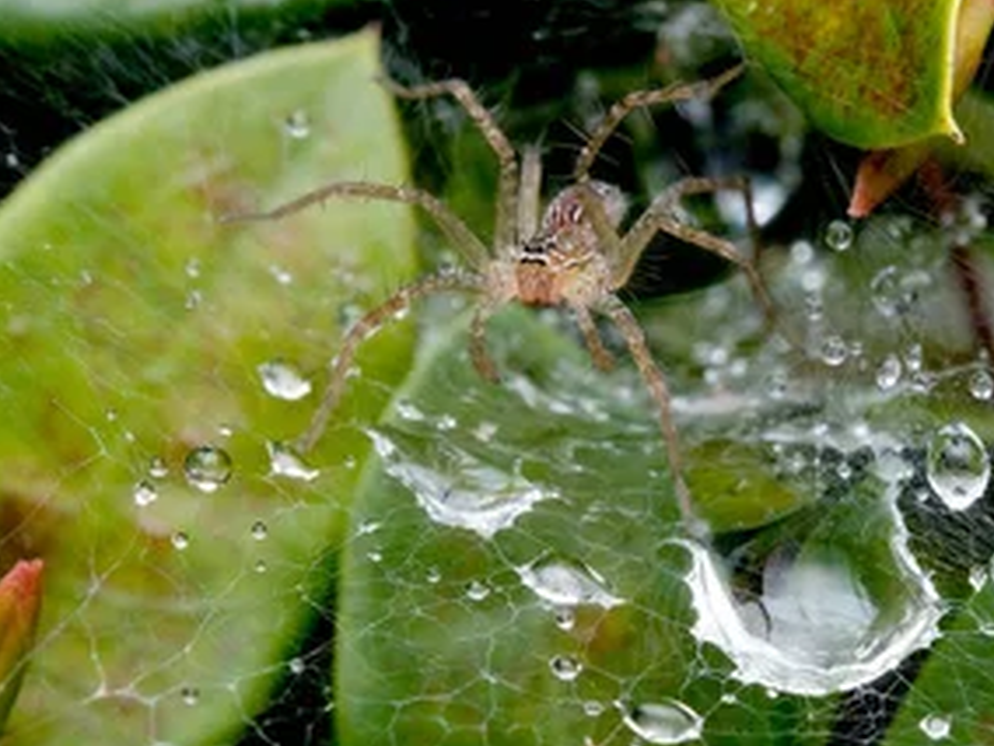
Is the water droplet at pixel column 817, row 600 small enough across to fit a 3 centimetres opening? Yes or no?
yes
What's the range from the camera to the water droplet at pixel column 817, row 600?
13.3 centimetres
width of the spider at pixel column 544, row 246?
2.8 centimetres
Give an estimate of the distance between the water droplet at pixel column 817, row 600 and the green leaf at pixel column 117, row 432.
3.6 centimetres
